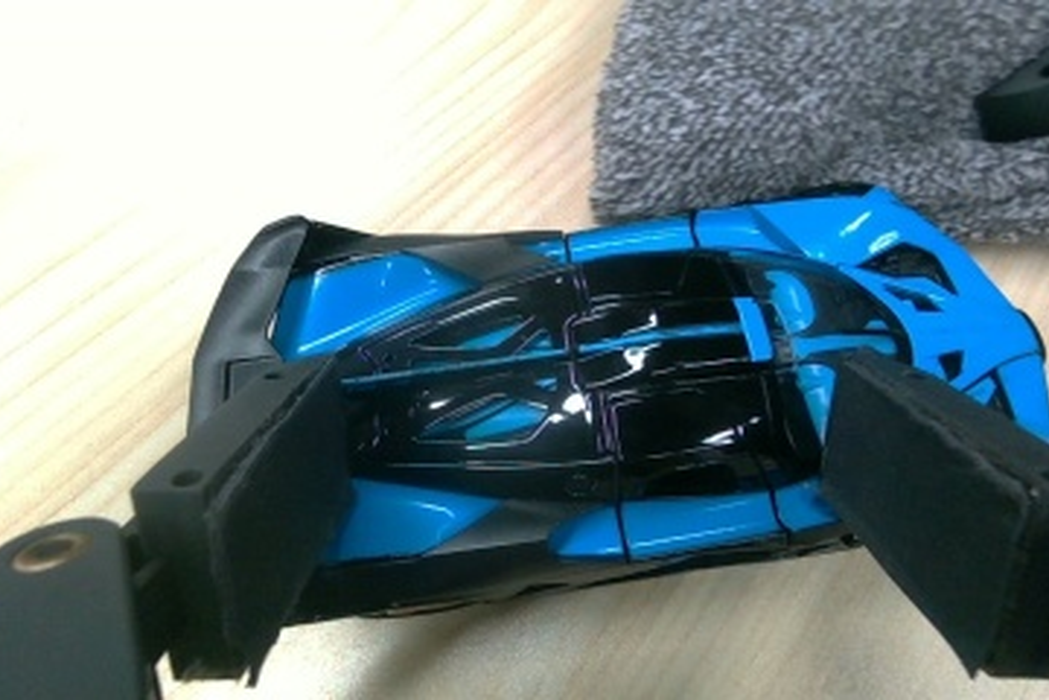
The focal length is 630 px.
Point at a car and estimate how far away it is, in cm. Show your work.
Pixel: (587, 371)
Opposite edges: (610, 227), (634, 579)
Apparent size = sqrt((634 - 610)^2 + (579 - 227)^2) = 353 px
Actual size: about 5.6 cm
Depth = focal length * actual size / apparent size = 630 * 5.6 / 353 = 10.0 cm
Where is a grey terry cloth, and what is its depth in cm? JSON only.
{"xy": [770, 97], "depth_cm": 12.8}
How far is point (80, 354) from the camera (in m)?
0.140
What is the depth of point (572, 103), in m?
0.171
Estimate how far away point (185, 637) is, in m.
0.062
